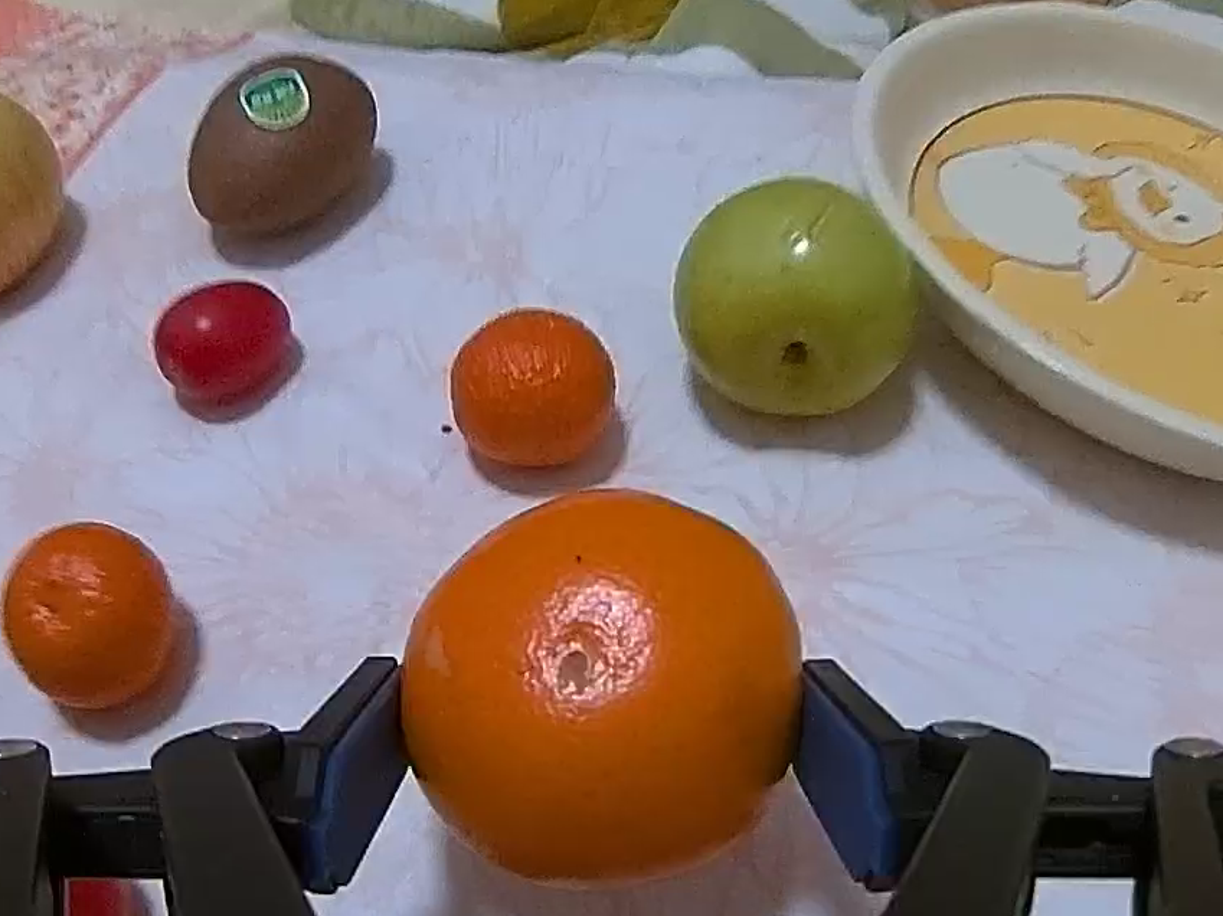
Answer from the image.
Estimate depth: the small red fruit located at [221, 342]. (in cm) The camera is 24.6 cm from the small red fruit located at [221, 342].
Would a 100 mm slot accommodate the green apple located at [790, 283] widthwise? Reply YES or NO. YES
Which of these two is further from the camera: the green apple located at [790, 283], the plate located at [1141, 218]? The plate sits farther back.
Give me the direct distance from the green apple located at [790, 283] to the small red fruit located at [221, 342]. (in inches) Somewhere around 5.2 in.
